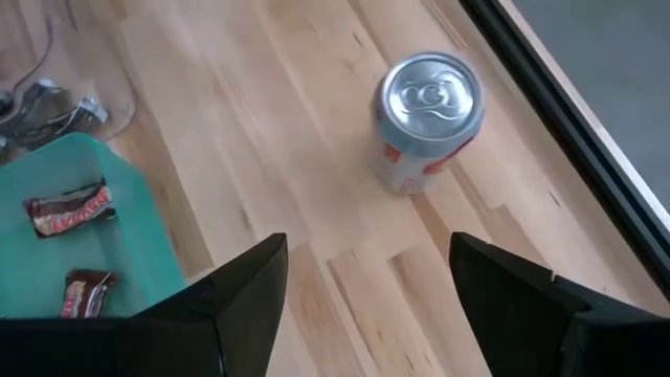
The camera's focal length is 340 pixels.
From the image, the width of the silver can is estimated at 70 mm.
The image puts the silver can at a depth of 183 mm.
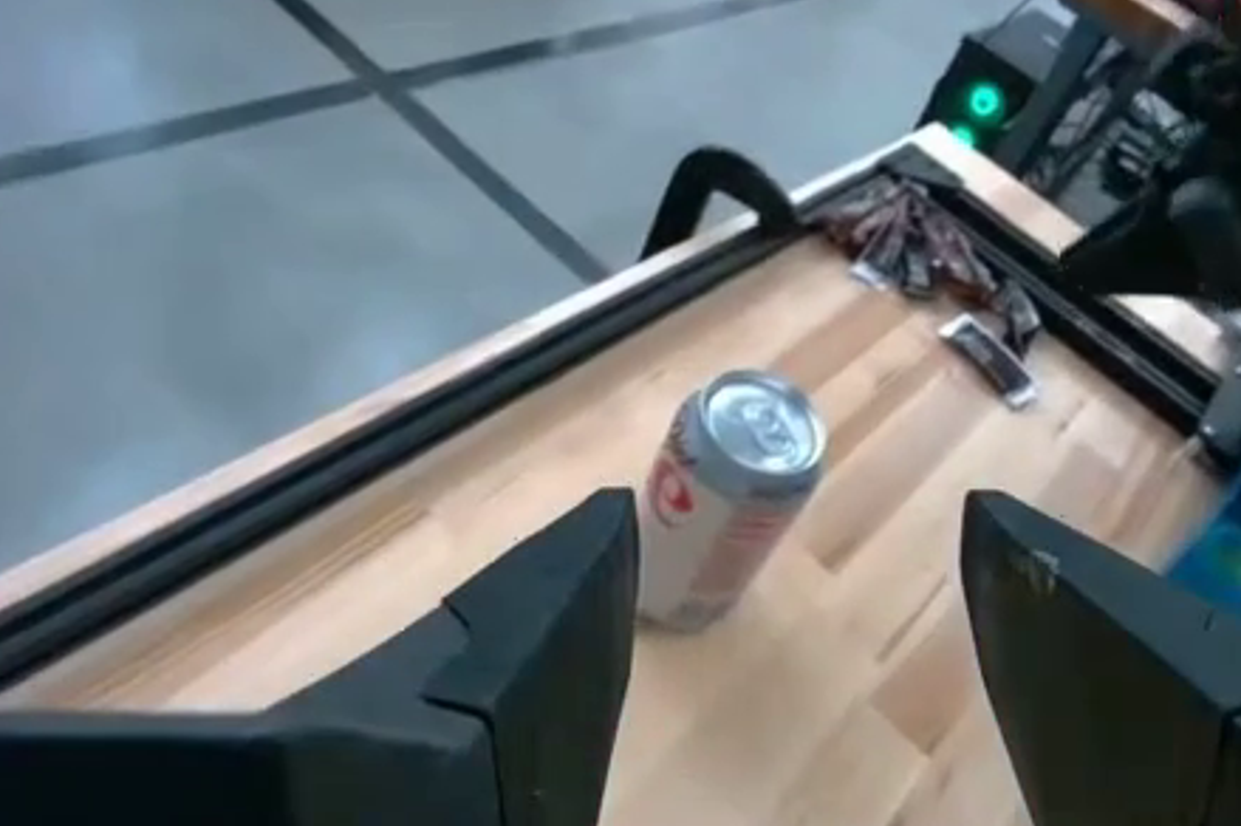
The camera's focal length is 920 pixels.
From the image, the width of the silver drink can is estimated at 60 mm.
The image puts the silver drink can at a depth of 359 mm.
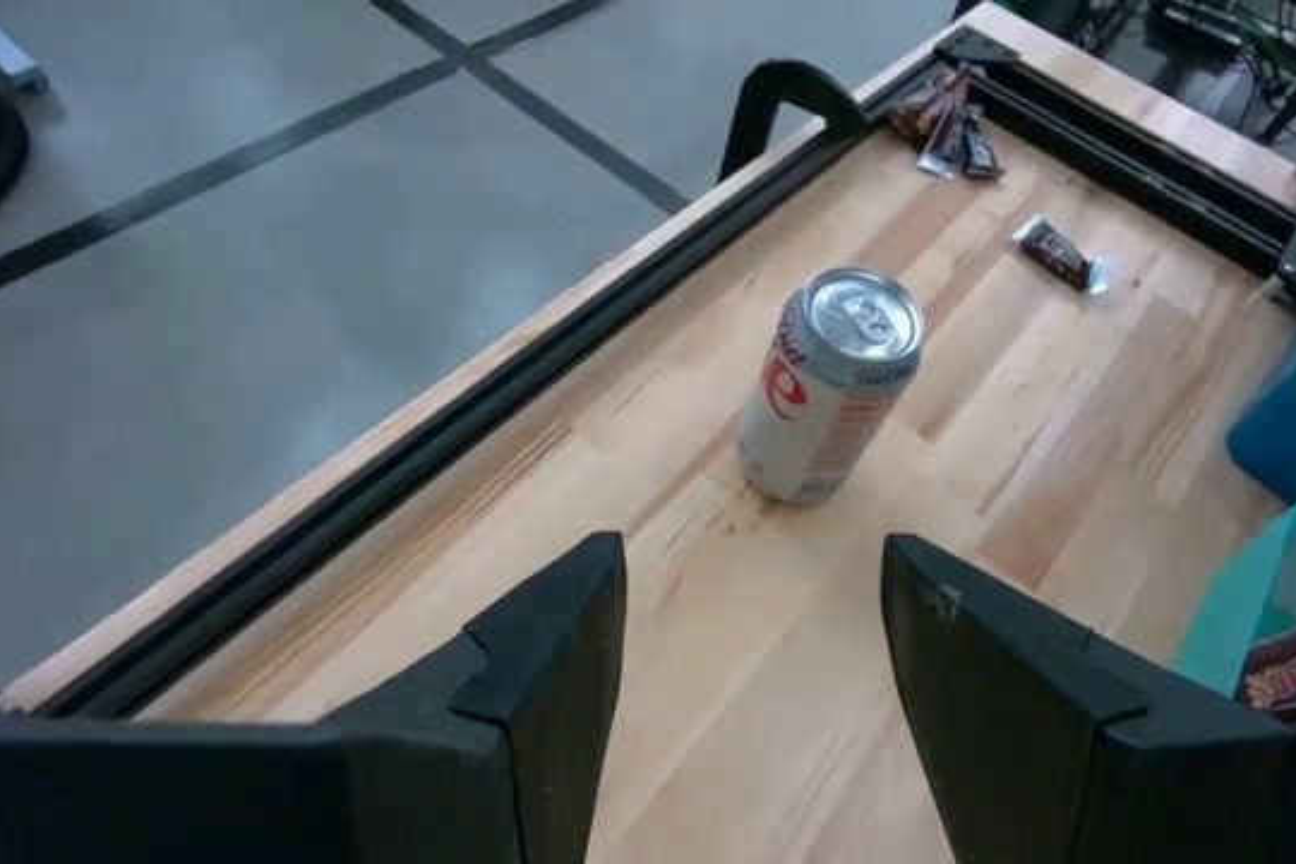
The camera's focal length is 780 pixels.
The image puts the silver drink can at a depth of 334 mm.
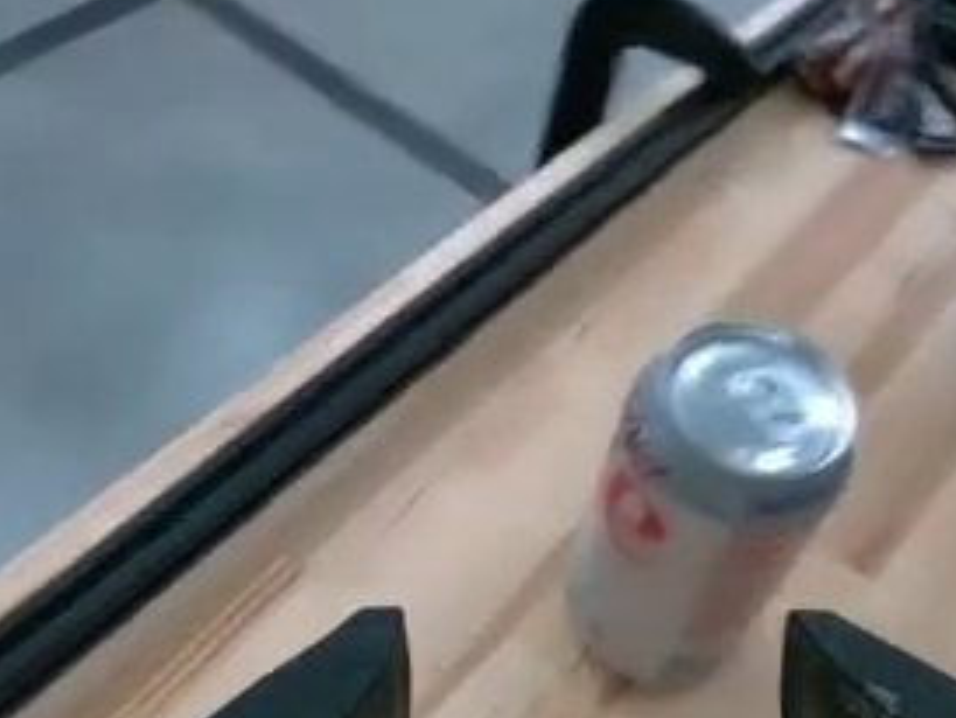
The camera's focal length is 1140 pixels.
The image puts the silver can at a depth of 303 mm.
